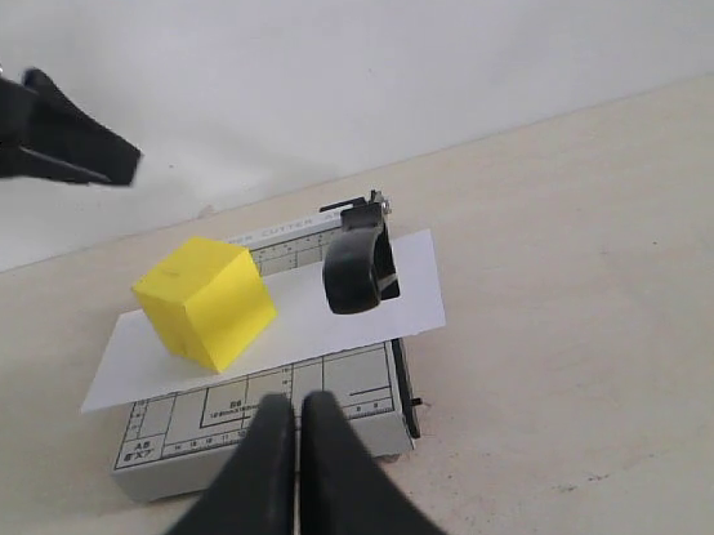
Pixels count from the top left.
How far must the fingertips go to be at the cube at (x=205, y=302), in centimeters? Leave out the unit.
Answer:
28.0
Going 14 cm along the direction the fingers point: short of the blade handle at (x=356, y=268) still?
Answer:
No.
Sideways adjustment for the blade handle at (x=356, y=268), in centimeters?
Answer:
2.1 to the right
